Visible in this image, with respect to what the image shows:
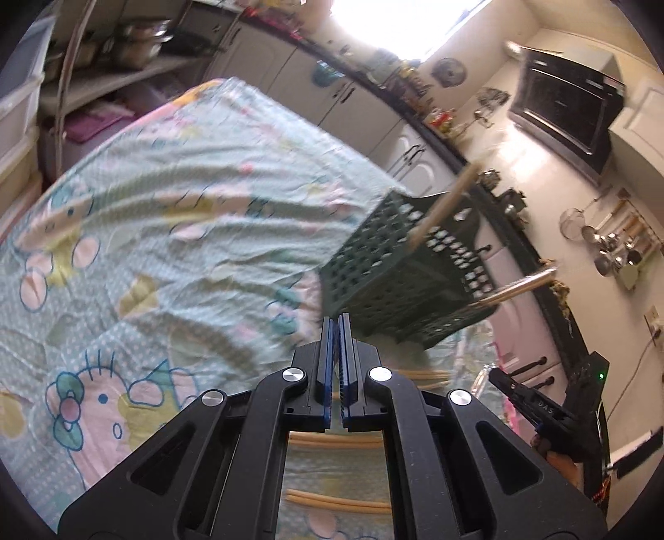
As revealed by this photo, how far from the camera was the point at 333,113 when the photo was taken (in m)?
1.430

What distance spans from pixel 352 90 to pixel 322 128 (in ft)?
1.081

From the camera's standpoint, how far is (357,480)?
15.4cm

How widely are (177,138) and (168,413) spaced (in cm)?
30.8

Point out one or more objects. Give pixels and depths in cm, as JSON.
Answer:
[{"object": "green basket", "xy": [397, 283], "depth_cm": 20.1}]

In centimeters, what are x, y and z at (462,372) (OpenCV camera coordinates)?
(20.3, 16.6, 33.3)

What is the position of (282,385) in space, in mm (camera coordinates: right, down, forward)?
(-15, 37, 72)

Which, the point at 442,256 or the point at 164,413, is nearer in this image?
the point at 164,413

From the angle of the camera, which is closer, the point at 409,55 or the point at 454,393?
the point at 454,393

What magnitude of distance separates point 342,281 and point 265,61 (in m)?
1.569

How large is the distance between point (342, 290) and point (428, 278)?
77 millimetres

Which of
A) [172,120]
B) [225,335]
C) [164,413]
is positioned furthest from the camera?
[172,120]

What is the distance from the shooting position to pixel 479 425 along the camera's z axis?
5.4 cm

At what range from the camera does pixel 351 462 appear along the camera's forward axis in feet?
0.537

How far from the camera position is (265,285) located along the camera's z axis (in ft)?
0.734

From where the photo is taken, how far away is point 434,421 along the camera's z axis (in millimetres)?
64

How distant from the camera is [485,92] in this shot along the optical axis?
5.038 ft

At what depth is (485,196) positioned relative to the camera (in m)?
0.742
